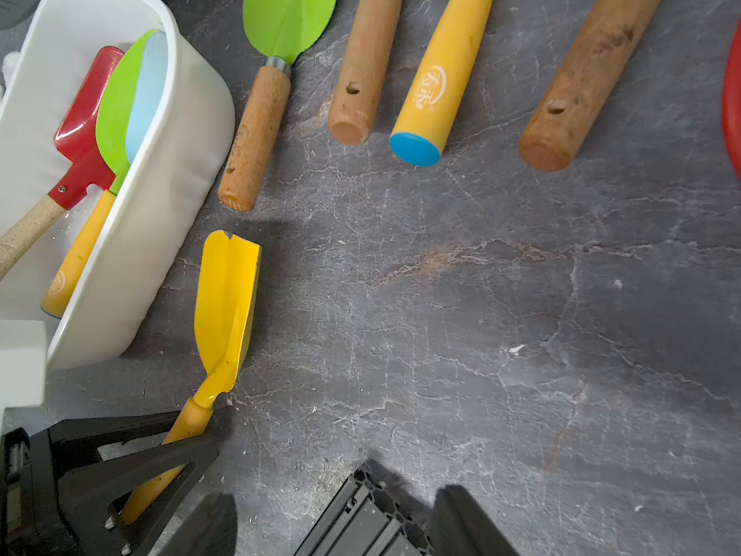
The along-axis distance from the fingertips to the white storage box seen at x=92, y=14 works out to 10.4 in.
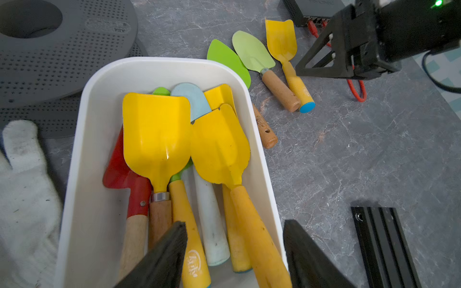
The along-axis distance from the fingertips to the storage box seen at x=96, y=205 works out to 1.5 in.
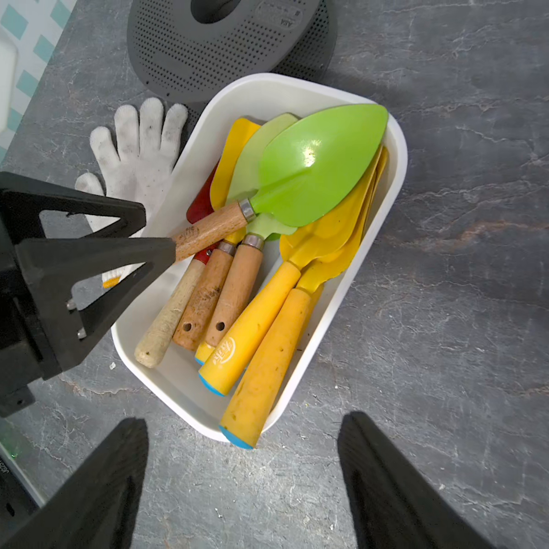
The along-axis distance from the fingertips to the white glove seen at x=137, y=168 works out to 11.9 in.
